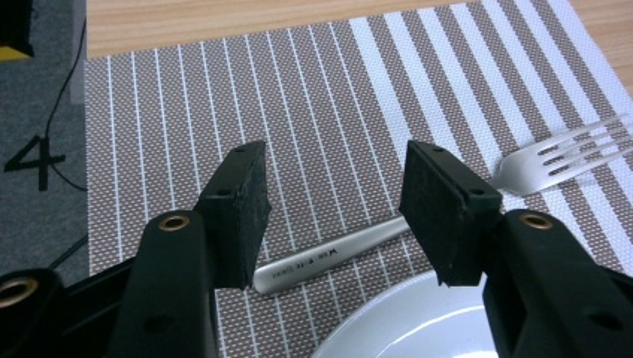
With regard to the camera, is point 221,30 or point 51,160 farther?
point 51,160

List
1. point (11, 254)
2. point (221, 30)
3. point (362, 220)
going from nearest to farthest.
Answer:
point (362, 220)
point (221, 30)
point (11, 254)

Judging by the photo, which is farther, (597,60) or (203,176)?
(597,60)

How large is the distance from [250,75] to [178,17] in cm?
5.9

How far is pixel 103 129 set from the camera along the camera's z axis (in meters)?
0.164

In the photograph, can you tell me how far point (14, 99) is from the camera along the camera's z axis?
34.03 inches

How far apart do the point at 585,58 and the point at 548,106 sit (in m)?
0.049

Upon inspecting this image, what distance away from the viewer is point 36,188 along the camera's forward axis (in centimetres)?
79.0

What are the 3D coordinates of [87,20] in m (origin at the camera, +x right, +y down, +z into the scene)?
(-0.132, -0.092, 0.185)

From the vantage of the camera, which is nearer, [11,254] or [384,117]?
[384,117]

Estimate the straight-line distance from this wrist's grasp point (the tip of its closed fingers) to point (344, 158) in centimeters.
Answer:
6.1

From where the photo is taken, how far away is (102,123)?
6.51 inches

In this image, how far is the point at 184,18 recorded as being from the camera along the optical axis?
0.190 metres

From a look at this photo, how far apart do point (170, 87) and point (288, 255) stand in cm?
11.1

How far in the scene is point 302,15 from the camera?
0.644ft

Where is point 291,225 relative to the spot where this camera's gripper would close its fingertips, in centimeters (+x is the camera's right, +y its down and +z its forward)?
(-1.7, 2.7, 4.7)

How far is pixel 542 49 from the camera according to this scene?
20.0 centimetres

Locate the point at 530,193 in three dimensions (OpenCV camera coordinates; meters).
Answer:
(0.109, 0.007, 0.165)

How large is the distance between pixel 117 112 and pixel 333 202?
4.79 inches

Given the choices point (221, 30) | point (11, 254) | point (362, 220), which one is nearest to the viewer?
point (362, 220)

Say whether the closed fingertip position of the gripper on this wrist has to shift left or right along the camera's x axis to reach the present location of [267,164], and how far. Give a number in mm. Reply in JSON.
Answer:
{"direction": "left", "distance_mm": 29}

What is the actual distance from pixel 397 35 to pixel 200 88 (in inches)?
4.74

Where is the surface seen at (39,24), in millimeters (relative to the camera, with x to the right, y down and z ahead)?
(-815, -456, 947)

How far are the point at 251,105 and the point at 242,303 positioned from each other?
0.100 m

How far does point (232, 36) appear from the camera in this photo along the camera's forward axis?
0.188 m

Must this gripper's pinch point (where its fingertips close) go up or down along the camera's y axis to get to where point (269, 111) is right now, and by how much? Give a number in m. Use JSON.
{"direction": "up", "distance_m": 0.032}

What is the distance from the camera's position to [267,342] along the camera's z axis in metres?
0.137
